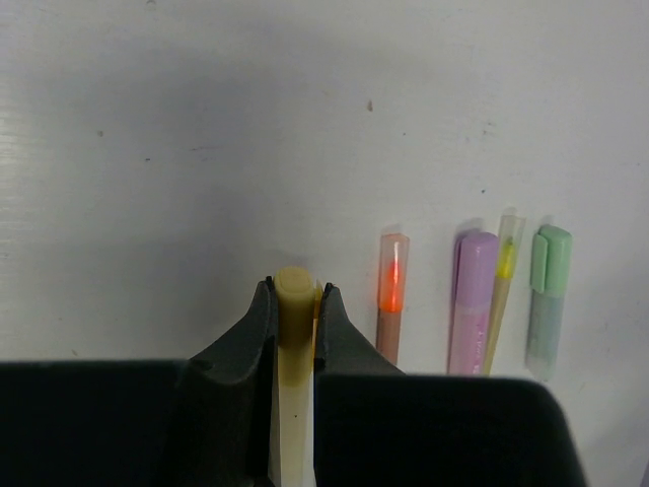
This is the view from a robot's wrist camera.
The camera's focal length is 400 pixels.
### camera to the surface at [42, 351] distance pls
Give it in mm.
roughly 132 mm

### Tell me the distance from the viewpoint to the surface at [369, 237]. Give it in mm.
roughly 193 mm

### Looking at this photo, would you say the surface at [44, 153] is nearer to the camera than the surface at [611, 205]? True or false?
true

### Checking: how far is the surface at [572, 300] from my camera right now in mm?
roughly 321 mm

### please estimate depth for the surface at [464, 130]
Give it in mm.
roughly 207 mm

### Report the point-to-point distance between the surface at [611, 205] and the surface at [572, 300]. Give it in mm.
roughly 82 mm

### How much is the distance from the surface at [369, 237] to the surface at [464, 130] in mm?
roughly 78 mm

